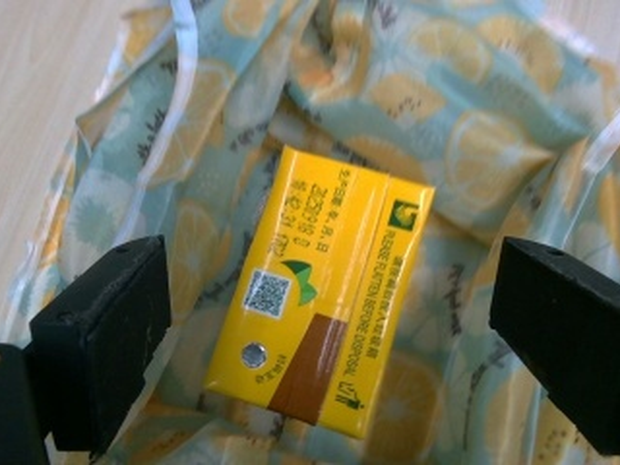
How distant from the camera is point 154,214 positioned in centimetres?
13.1

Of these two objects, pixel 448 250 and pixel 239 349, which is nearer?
pixel 239 349

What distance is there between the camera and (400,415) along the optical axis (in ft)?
0.644

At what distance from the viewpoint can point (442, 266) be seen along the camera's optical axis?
0.681ft

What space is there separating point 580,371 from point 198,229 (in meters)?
0.127

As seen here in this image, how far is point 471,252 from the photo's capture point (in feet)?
0.684

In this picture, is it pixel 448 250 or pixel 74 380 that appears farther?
pixel 448 250

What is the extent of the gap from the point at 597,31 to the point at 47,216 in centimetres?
30.3

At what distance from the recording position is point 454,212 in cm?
19.1

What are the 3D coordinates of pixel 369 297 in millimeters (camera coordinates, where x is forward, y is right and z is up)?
(100, 14, -15)

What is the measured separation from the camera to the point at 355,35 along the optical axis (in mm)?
177

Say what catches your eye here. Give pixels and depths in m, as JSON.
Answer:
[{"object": "lemon-print bag", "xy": [487, 126], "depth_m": 0.174}, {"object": "yellow carton", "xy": [320, 291], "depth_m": 0.100}]

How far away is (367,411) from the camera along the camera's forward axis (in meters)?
0.096

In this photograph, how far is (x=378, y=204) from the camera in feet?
0.344

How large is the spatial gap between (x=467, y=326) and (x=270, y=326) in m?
0.099

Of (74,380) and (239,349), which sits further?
(239,349)

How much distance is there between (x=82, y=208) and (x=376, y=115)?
121 millimetres

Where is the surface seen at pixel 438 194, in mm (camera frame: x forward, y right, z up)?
(186, 56, 17)
